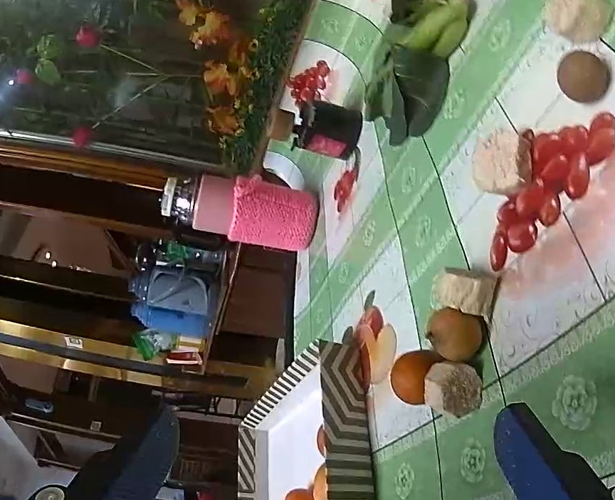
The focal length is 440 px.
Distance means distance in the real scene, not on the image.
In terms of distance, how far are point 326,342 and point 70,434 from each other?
388.3 centimetres

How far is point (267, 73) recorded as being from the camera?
126.2 centimetres

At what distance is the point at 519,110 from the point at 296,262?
41.9 centimetres

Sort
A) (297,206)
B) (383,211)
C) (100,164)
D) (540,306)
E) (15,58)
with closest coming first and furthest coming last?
(540,306)
(383,211)
(297,206)
(15,58)
(100,164)

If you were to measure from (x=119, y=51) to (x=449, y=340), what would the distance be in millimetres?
1366

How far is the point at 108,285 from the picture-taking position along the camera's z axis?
2.210 meters

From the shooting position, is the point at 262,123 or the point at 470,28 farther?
the point at 262,123

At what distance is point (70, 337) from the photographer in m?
1.994

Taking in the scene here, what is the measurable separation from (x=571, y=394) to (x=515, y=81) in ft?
0.541

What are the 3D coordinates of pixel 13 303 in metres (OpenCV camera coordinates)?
(-1.601, 0.255, 1.981)

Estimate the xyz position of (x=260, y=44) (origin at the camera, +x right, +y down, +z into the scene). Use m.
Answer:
(-0.148, -0.619, 1.214)

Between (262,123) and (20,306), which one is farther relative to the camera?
(20,306)

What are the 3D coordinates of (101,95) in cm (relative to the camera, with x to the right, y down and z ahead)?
(-69.2, -52.5, 129.3)

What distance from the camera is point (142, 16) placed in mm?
1113

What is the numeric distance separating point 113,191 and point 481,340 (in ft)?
5.674

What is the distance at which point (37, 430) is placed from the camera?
3.595m

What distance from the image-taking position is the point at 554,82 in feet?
0.583

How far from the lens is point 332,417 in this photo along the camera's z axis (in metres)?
0.288

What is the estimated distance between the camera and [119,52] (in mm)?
1189

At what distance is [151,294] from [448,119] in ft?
5.163

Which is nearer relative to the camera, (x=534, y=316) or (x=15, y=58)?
(x=534, y=316)

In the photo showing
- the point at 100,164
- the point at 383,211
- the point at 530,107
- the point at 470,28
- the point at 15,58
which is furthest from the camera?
the point at 100,164

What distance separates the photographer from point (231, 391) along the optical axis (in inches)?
95.60
